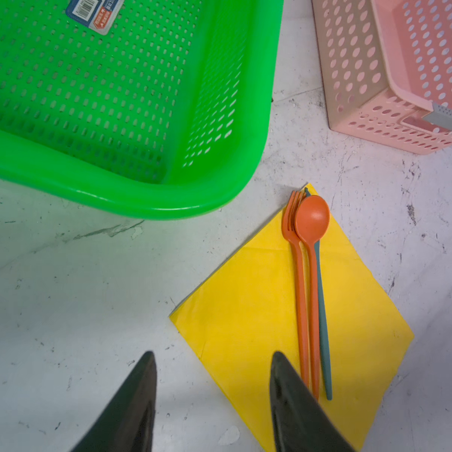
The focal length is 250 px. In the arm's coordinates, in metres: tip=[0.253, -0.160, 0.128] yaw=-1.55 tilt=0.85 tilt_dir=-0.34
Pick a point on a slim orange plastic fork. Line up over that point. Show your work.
Slim orange plastic fork: at (296, 196)
Going straight down, the gripper lands at: (159, 340)
Offset right in the image ≈ 0.129 m
Offset up in the image ≈ 0.123 m
Image right, in the arm's axes = (cos(yaw), sin(yaw)) = (cos(-1.55), sin(-1.55)) = (0.021, -1.000)
Image up, in the arm's axes = (-sin(yaw), cos(yaw)) = (1.000, 0.021)
Move = offset right · image right + offset up · image up = 0.129 · (0.021, -1.000) + 0.123 · (1.000, 0.021) = (0.126, -0.126) m
New position = tip + move = (0.253, -0.160) + (0.126, -0.126) = (0.379, -0.286) m
Distance to move = √(0.126² + (-0.126)²) = 0.178 m
Lined up before moving (within 0.02 m)? 0.178 ≥ 0.02, so no
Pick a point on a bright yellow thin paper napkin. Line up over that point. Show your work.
Bright yellow thin paper napkin: at (234, 321)
Going straight down, the gripper lands at: (159, 340)
Offset right in the image ≈ 0.061 m
Offset up in the image ≈ 0.012 m
Image right, in the arm's axes = (cos(yaw), sin(yaw)) = (cos(-1.55), sin(-1.55)) = (0.021, -1.000)
Image up, in the arm's axes = (-sin(yaw), cos(yaw)) = (1.000, 0.021)
Move = offset right · image right + offset up · image up = 0.061 · (0.021, -1.000) + 0.012 · (1.000, 0.021) = (0.013, -0.061) m
New position = tip + move = (0.253, -0.160) + (0.013, -0.061) = (0.266, -0.221) m
Distance to move = √(0.013² + (-0.061)²) = 0.062 m
Lined up before moving (within 0.02 m)? 0.062 ≥ 0.02, so no
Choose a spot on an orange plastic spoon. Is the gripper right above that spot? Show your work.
Orange plastic spoon: at (314, 214)
Going straight down, the gripper lands at: (159, 340)
Offset right in the image ≈ 0.138 m
Offset up in the image ≈ 0.103 m
Image right, in the arm's axes = (cos(yaw), sin(yaw)) = (cos(-1.55), sin(-1.55)) = (0.021, -1.000)
Image up, in the arm's axes = (-sin(yaw), cos(yaw)) = (1.000, 0.021)
Move = offset right · image right + offset up · image up = 0.138 · (0.021, -1.000) + 0.103 · (1.000, 0.021) = (0.106, -0.136) m
New position = tip + move = (0.253, -0.160) + (0.106, -0.136) = (0.359, -0.296) m
Distance to move = √(0.106² + (-0.136)²) = 0.172 m
Lined up (within 0.02 m)? 0.172 ≥ 0.02, so no
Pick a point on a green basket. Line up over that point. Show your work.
Green basket: at (123, 121)
Going straight down, the gripper lands at: (159, 340)
Offset right in the image ≈ -0.043 m
Offset up in the image ≈ 0.162 m
Image right, in the arm's axes = (cos(yaw), sin(yaw)) = (cos(-1.55), sin(-1.55)) = (0.021, -1.000)
Image up, in the arm's axes = (-sin(yaw), cos(yaw)) = (1.000, 0.021)
Move = offset right · image right + offset up · image up = -0.043 · (0.021, -1.000) + 0.162 · (1.000, 0.021) = (0.161, 0.046) m
New position = tip + move = (0.253, -0.160) + (0.161, 0.046) = (0.414, -0.114) m
Distance to move = √(0.161² + 0.046²) = 0.167 m
Lined up before moving (within 0.02 m)? 0.167 ≥ 0.02, so no
